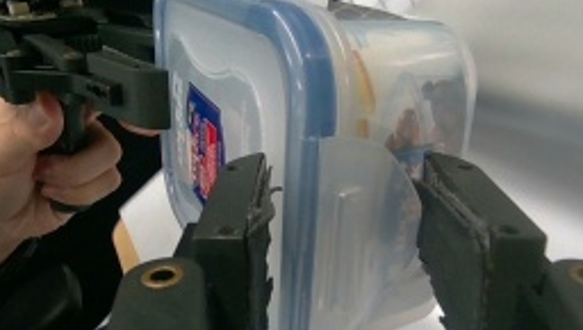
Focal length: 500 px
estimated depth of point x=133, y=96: 0.18 metres.
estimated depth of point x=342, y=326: 0.12 metres.
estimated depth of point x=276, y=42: 0.09 metres.
